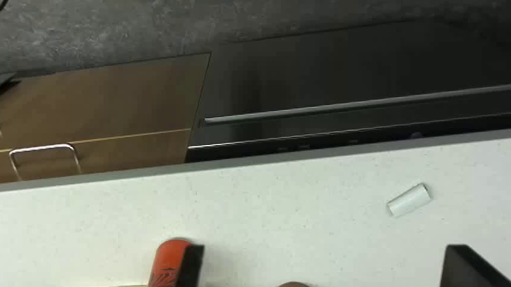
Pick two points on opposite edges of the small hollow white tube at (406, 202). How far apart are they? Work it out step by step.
True span ~ 5.8 cm
Edge pixels: (389, 212), (428, 190)
Span in pixels = sqrt((428 - 389)**2 + (212 - 190)**2) = 45 px
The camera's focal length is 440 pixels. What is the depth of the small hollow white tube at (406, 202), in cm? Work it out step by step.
Distance from the camera = focal length * true span / span in pixels = 440 * 5.8 / 45 = 56.7 cm
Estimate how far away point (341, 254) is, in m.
0.653
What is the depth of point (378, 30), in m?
1.214
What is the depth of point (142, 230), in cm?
63.8
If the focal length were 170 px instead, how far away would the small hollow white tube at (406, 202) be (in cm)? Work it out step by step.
Distance from the camera = focal length * true span / span in pixels = 170 * 5.8 / 45 = 21.9 cm
